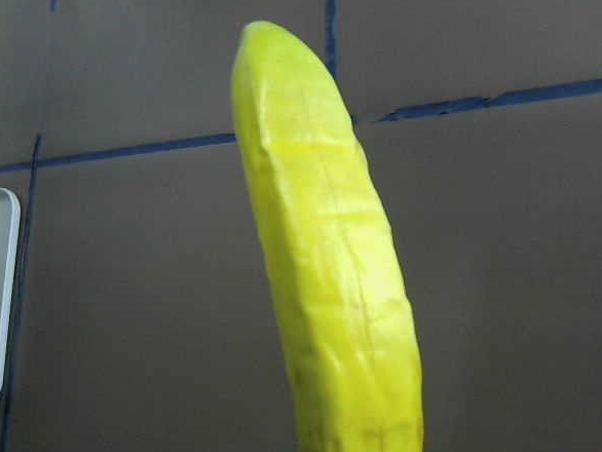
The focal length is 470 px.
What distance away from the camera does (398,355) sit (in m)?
0.130

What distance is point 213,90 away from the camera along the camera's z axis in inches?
18.87

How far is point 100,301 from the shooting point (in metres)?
0.512

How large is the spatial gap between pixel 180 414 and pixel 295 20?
0.383m

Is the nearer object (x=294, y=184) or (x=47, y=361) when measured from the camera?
(x=294, y=184)

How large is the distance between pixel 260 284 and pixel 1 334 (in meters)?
0.360

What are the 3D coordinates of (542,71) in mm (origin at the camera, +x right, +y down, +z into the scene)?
(175, -112, 339)

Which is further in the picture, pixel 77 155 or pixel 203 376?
pixel 77 155

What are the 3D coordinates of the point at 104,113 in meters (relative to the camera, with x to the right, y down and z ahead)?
(-0.226, -0.129, 0.550)

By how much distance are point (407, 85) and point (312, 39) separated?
106mm

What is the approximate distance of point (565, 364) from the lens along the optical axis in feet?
1.010

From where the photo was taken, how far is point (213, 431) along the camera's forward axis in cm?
42.4

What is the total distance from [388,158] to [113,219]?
1.015ft

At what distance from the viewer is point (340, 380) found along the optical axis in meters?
0.125

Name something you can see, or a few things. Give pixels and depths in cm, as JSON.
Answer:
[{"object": "banana", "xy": [330, 269], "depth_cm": 13.1}]

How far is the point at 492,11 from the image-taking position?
0.362 metres

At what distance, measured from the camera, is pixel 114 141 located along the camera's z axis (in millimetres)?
535
